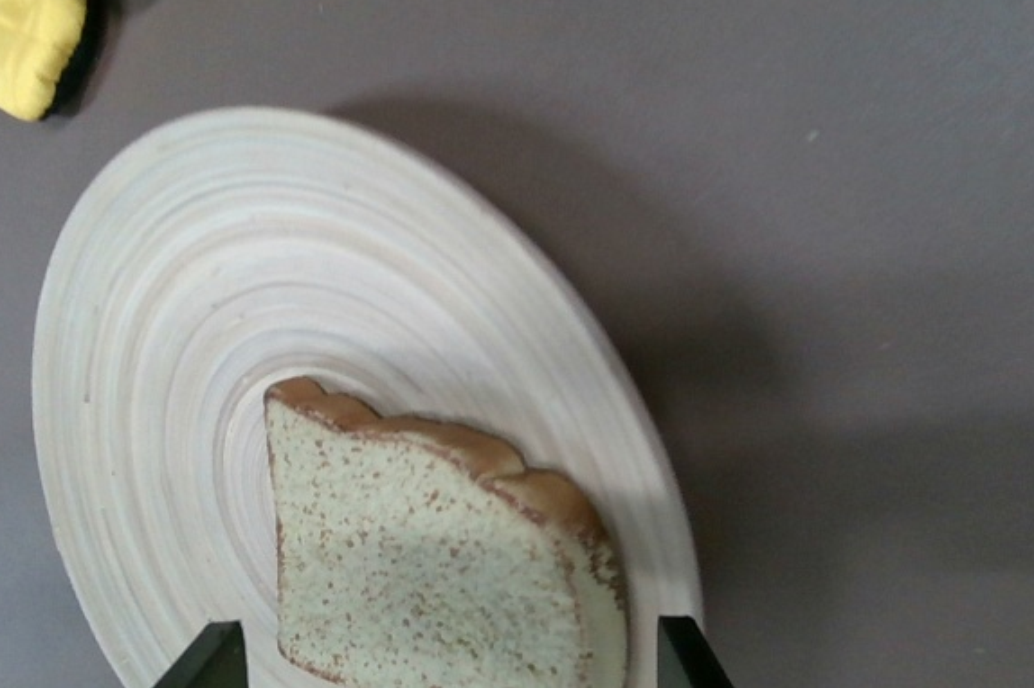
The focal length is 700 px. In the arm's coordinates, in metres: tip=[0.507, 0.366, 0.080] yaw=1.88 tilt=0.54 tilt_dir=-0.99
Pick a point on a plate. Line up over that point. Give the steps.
Plate: pixel (254, 247)
Where the gripper would land: (534, 552)
Error right in the picture ≈ -0.116 m
Error up in the picture ≈ 0.082 m
Picture right, in the arm's axes = (cos(yaw), sin(yaw)) = (cos(1.88), sin(1.88)) = (-0.304, 0.953)
Picture up, in the arm's axes = (-sin(yaw), cos(yaw)) = (-0.953, -0.304)
Move = error right × picture right + error up × picture up = -0.116 × (-0.304, 0.953) + 0.082 × (-0.953, -0.304) = (-0.043, -0.135) m
Goal = tip + move = (0.507, 0.366) + (-0.043, -0.135) = (0.464, 0.231) m
Length of the move = √((-0.043)² + (-0.135)²) = 0.142 m
Lined up before moving (within 0.02 m)? 0.142 ≥ 0.02, so no
